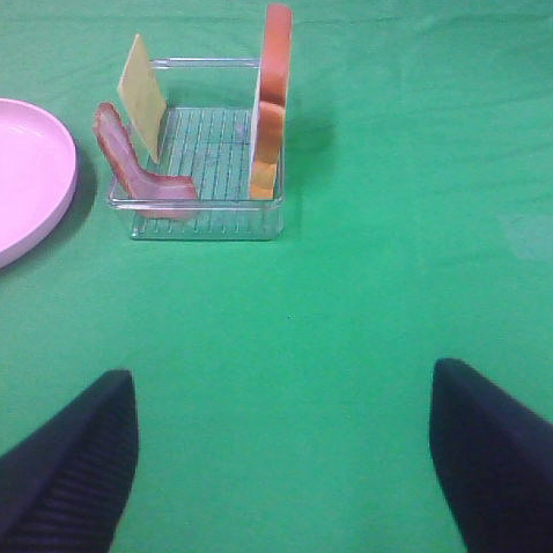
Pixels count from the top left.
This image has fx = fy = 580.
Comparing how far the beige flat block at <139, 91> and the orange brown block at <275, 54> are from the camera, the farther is the beige flat block.
